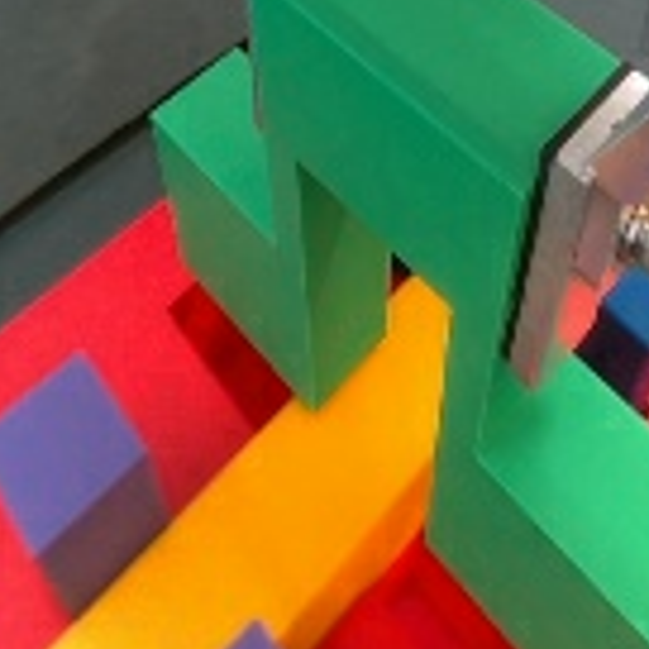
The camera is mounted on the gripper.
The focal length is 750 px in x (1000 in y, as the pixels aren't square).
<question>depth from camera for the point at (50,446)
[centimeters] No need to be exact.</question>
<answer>18</answer>
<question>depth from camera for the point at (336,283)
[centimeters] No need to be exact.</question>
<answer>19</answer>
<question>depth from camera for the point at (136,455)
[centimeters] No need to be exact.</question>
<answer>17</answer>
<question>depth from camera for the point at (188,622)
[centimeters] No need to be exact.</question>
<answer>18</answer>
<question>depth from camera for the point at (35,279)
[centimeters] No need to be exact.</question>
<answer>34</answer>
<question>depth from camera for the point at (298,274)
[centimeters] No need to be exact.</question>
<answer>18</answer>
